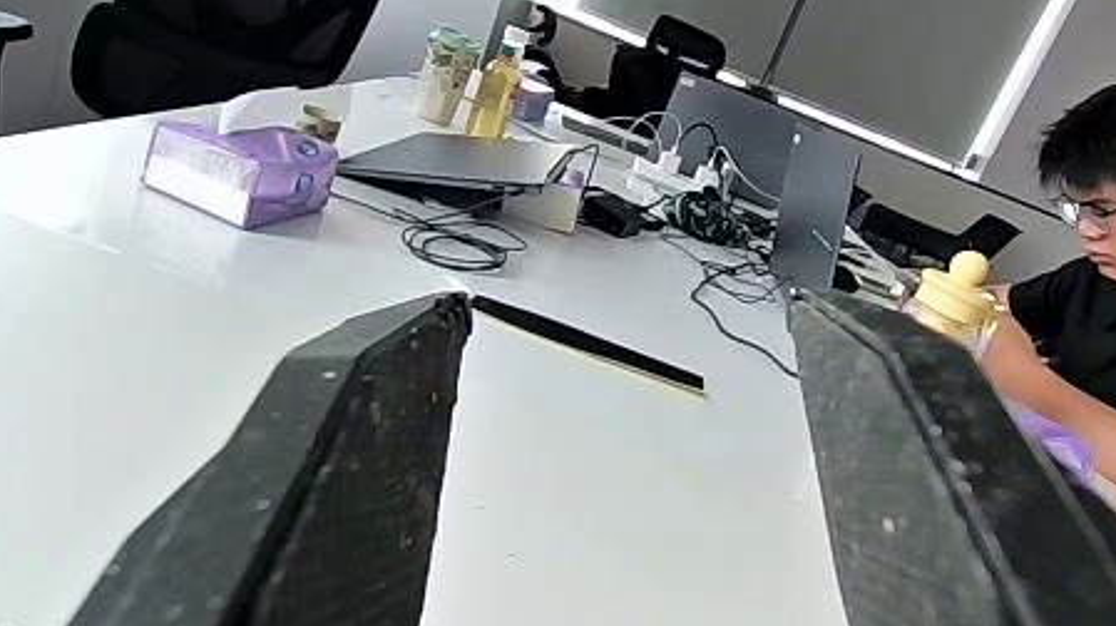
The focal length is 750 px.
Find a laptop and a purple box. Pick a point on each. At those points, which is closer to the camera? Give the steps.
Laptop: pixel (823, 162), depth ≈ 96.0 cm
Purple box: pixel (272, 175), depth ≈ 60.9 cm
Compare the depths: 60.9 < 96.0
Closer: purple box
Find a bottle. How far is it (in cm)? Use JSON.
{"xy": [503, 75], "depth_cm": 116.6}
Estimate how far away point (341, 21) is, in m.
1.559
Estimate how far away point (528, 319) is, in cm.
64.4
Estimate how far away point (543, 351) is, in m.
0.602
